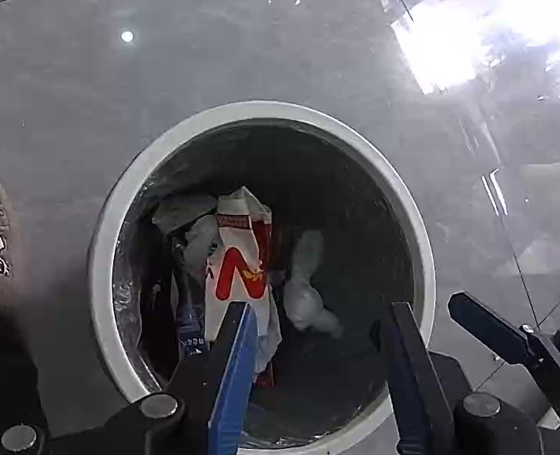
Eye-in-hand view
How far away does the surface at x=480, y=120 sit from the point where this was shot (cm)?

78.7 cm

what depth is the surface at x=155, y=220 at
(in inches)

16.1 in

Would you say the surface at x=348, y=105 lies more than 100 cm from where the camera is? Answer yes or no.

No

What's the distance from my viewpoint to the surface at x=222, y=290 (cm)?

39.3 cm

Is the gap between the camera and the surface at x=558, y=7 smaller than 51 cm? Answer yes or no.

No

